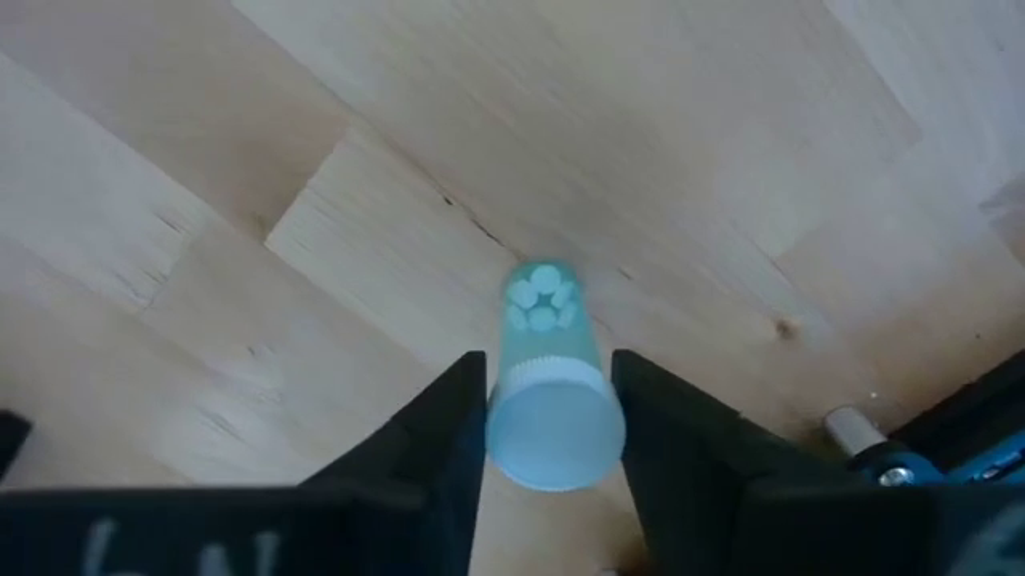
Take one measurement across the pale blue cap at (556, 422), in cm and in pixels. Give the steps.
True size ≈ 2.4 cm
Endpoints: (556, 357), (556, 490)
Apparent size = 490 − 357 = 133 px
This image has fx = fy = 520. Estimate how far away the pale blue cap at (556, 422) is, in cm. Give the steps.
Depth = focal length × true size ÷ apparent size = 520 × 2.4 ÷ 133 = 9.4 cm
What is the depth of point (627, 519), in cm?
18.6
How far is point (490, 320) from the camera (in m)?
0.15
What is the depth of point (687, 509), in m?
0.08
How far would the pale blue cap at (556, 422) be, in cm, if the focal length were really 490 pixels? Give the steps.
Depth = focal length × true size ÷ apparent size = 490 × 2.4 ÷ 133 = 8.8 cm
